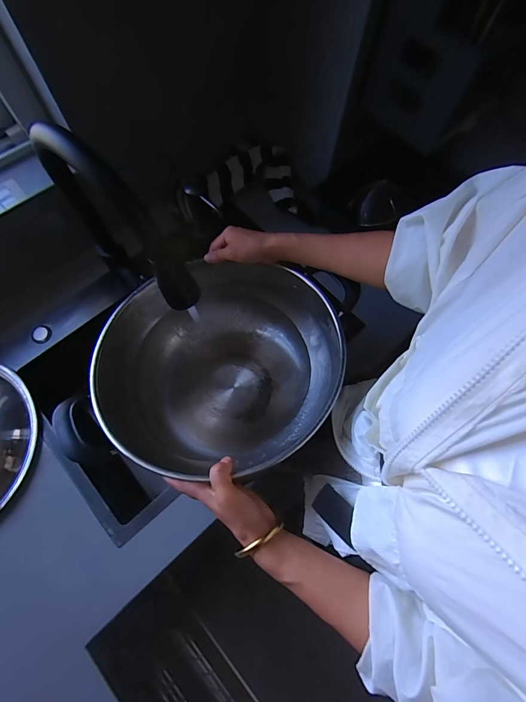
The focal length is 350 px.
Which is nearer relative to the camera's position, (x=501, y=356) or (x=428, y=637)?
(x=501, y=356)

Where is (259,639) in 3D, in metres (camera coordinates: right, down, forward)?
(-0.011, 0.948, 1.134)

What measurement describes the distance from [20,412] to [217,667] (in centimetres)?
87.4

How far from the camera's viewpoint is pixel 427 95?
0.53m

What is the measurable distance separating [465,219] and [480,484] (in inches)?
8.85

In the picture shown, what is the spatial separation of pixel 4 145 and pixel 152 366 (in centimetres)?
47.0

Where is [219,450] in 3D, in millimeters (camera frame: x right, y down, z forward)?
(-64, 148, 513)

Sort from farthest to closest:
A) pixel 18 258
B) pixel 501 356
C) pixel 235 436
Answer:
pixel 18 258 > pixel 235 436 > pixel 501 356

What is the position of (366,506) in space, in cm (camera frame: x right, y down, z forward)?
(9.1, 13.6, 30.3)

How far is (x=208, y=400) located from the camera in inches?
22.06

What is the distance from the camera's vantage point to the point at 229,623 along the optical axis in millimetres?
1103

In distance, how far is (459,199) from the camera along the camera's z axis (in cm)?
32.3

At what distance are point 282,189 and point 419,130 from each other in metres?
0.29

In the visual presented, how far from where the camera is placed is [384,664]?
0.28 m

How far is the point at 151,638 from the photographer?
922 millimetres

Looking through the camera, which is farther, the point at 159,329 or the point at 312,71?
the point at 312,71

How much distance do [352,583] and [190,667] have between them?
0.97m

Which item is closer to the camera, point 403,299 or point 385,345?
point 403,299

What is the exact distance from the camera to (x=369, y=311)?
2.259ft

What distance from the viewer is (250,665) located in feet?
3.53

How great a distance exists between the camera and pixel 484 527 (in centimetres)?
18.1

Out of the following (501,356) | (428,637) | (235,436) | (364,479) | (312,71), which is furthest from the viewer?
(312,71)

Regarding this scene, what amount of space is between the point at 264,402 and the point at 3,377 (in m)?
0.50
